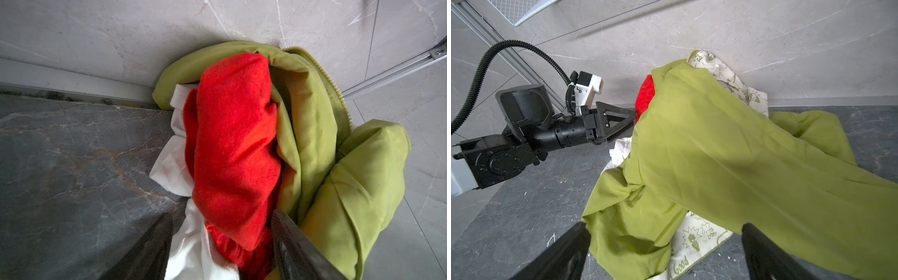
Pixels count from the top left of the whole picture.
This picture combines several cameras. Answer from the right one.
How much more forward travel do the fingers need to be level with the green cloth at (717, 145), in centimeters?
Roughly 12.2 centimeters.
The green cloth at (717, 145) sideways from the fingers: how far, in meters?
Right: 0.072 meters.
